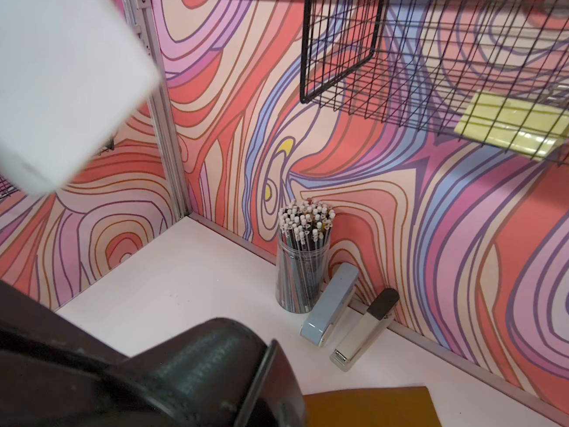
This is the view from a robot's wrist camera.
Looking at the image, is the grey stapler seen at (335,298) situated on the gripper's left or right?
right
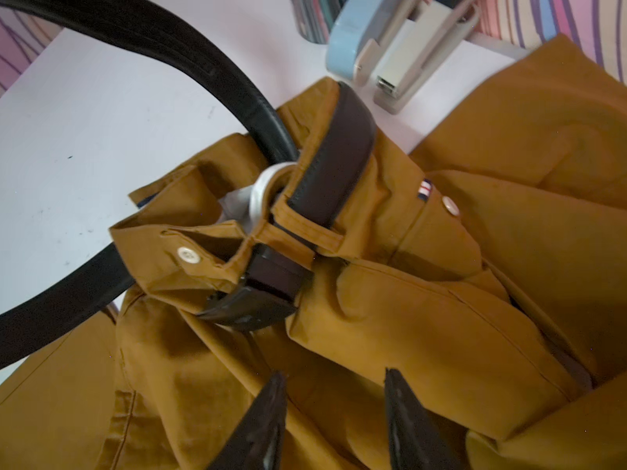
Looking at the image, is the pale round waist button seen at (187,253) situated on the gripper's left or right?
left
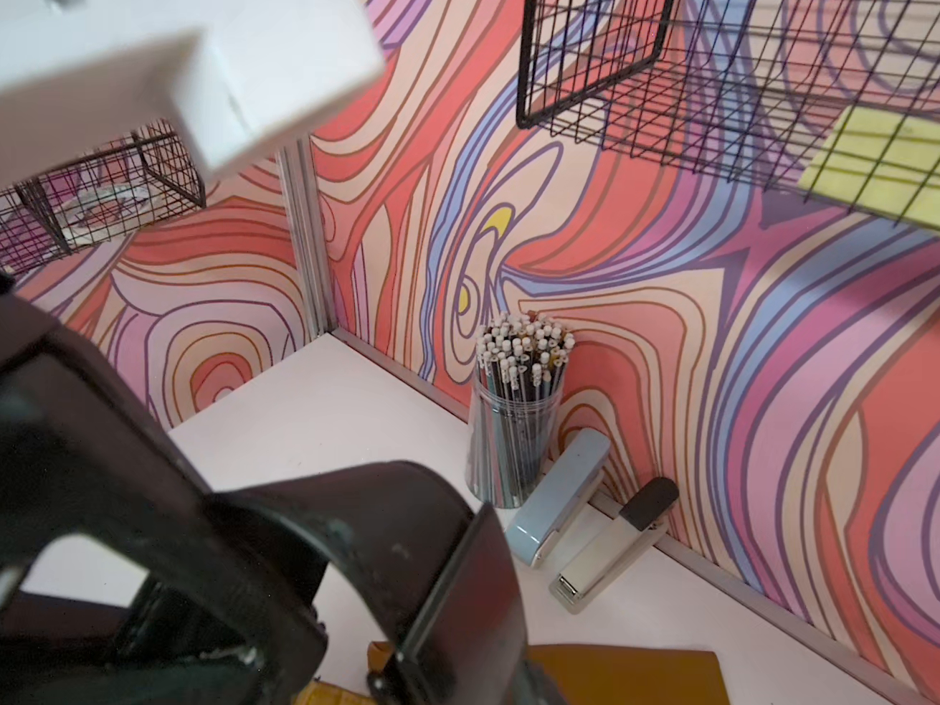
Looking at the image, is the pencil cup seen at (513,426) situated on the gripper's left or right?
right
